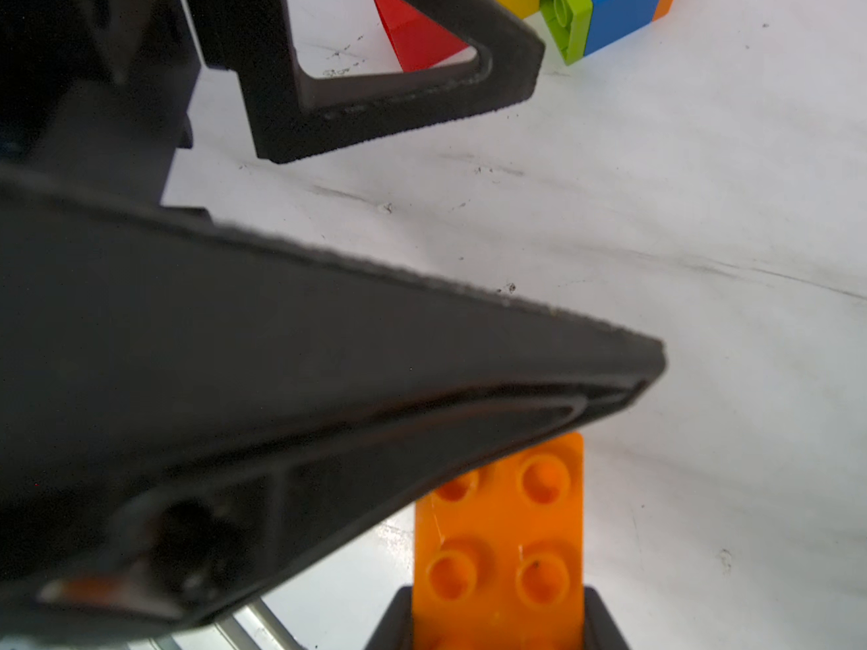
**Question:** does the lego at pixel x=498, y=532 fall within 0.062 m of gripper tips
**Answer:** Yes

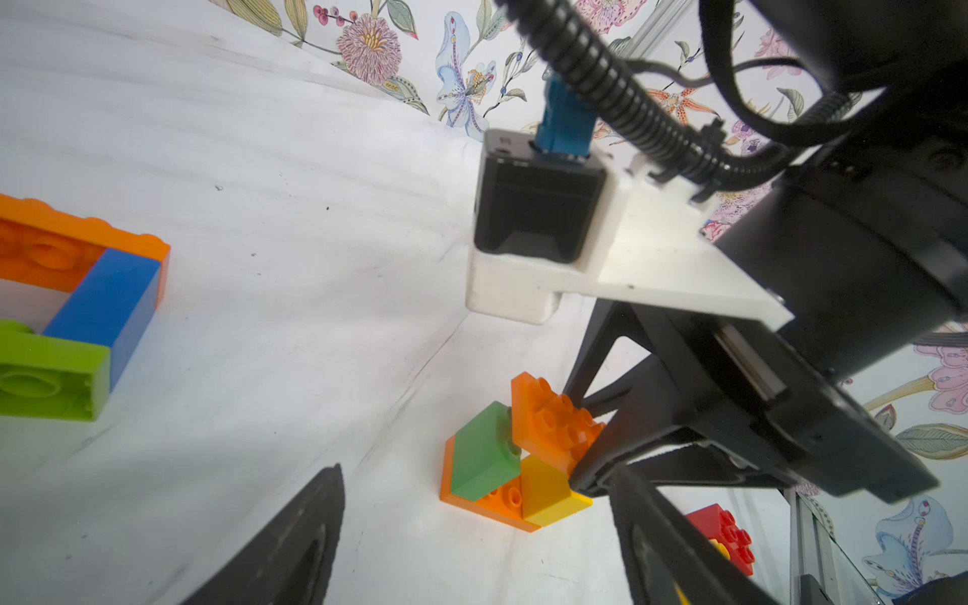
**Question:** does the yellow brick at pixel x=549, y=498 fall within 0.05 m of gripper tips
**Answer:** No

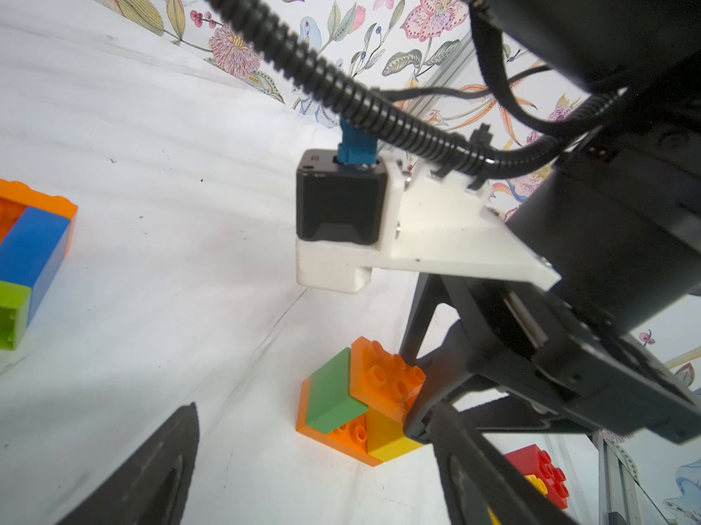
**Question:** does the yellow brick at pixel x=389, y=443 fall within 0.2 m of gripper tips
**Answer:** Yes

